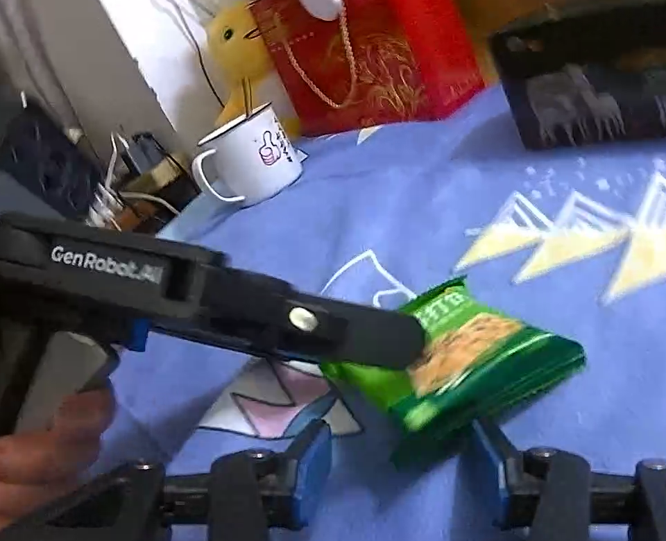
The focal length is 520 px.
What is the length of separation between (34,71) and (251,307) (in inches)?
44.14

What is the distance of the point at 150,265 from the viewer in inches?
5.02

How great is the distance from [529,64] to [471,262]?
146 mm

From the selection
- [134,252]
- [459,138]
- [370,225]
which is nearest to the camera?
[134,252]

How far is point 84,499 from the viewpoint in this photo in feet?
0.251

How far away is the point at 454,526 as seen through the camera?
0.441ft

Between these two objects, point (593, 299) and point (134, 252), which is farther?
point (593, 299)

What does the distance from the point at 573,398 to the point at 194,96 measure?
811mm

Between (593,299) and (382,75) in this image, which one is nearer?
(593,299)

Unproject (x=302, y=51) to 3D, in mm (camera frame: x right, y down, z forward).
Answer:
(-40, -249, 554)

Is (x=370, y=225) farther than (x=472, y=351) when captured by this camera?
Yes

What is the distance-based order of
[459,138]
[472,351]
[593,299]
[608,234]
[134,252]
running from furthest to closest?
[459,138] > [608,234] > [593,299] > [472,351] > [134,252]

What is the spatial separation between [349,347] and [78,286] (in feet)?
0.254

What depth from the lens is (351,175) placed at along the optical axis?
0.438 meters

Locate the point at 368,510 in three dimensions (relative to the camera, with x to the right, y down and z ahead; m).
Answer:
(0.010, 0.078, 0.155)

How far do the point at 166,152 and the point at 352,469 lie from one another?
0.752 metres

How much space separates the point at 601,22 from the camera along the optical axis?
24.4 cm

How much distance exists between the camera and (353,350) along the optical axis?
0.479ft

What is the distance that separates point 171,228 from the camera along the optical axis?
642 mm

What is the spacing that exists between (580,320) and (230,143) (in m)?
0.400

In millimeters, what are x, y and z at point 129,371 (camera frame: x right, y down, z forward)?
(-153, 72, 359)

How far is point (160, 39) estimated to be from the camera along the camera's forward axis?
772 mm

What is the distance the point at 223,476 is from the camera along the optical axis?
0.087 meters
